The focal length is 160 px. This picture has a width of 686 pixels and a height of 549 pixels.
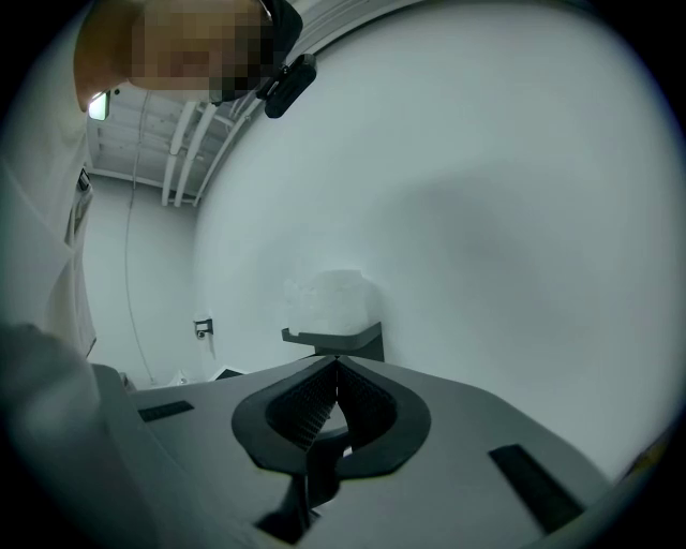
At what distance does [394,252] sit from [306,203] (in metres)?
0.273

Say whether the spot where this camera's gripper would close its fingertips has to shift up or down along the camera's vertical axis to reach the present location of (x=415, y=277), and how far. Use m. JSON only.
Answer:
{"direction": "up", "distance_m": 0.049}

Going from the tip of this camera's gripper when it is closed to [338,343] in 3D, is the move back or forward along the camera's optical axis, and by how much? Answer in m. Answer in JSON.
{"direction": "forward", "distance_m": 0.108}

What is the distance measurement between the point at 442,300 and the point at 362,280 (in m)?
0.139

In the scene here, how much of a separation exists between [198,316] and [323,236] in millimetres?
1030

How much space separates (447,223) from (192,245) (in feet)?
7.630

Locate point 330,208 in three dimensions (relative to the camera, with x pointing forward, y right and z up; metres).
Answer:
(0.351, -0.026, 0.150)

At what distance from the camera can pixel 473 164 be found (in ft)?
0.622

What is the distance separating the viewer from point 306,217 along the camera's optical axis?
0.396m

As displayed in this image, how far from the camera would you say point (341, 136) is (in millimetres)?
348

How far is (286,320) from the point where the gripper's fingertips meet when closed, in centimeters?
34.6

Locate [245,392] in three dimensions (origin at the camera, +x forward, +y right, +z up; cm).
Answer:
(5.4, -4.1, -5.0)

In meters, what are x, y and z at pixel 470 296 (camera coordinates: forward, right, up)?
(0.197, 0.184, -0.031)

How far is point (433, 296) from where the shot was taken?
22.8 cm

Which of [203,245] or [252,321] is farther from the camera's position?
[203,245]

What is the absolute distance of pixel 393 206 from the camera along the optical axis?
0.269m

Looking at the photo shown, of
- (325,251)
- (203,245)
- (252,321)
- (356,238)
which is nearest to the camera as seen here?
(356,238)

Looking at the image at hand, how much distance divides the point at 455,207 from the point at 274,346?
0.547 m

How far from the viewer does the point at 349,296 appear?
24.2 centimetres

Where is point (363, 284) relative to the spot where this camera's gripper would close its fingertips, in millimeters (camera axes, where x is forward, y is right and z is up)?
(190, 47, 35)

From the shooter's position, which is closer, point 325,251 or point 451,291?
point 451,291

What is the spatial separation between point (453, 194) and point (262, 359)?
0.672 m

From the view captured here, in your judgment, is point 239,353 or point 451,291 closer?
point 451,291

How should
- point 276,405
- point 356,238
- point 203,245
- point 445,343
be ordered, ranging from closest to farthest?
point 276,405 < point 445,343 < point 356,238 < point 203,245

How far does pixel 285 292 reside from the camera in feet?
0.929

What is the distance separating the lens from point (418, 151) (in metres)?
0.241

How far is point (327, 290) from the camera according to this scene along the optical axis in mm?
236
